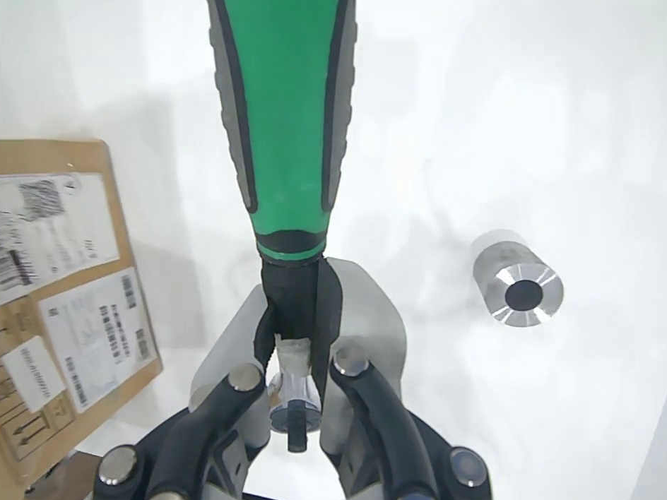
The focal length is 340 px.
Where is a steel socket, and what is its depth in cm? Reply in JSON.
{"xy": [518, 289], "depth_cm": 18.4}
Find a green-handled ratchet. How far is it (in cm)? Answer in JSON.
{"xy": [284, 109], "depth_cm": 6.9}
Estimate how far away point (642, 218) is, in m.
0.193
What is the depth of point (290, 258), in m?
0.096
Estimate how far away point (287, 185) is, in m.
0.078
